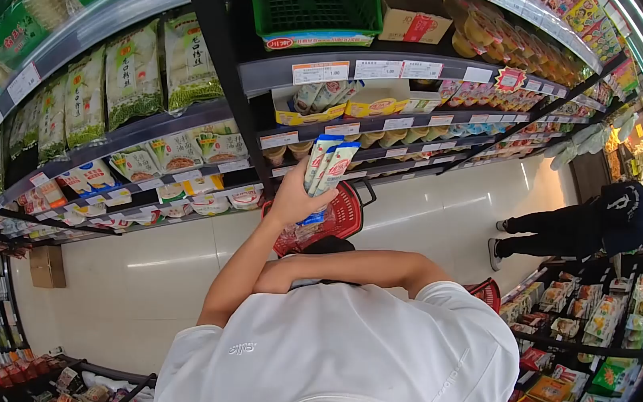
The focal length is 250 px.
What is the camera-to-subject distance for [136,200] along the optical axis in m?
0.844

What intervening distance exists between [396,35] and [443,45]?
5.06 inches

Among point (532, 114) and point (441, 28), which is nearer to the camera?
point (441, 28)

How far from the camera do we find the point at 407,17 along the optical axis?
0.322 meters

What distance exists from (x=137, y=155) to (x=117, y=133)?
0.193 meters

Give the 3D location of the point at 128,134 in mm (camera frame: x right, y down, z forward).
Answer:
(-387, -132, 366)

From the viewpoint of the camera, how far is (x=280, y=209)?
0.395 metres

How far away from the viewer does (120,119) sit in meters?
0.340

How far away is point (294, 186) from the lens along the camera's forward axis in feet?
1.284

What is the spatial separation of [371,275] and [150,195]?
2.900 ft

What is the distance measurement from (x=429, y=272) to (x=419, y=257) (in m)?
0.034

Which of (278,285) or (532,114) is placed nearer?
(278,285)

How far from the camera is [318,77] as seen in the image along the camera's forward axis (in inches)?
14.54

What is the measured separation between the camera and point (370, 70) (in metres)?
0.376

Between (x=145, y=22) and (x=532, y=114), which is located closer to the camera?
(x=145, y=22)

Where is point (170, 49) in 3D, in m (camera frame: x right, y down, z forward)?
(-0.287, -0.288, 0.336)

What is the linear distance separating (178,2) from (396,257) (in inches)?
18.98

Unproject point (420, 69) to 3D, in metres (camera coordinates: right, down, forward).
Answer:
(0.190, -0.247, 0.390)

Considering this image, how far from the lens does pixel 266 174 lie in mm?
810

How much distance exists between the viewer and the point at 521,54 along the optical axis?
36.1 cm

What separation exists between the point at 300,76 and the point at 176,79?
231 millimetres
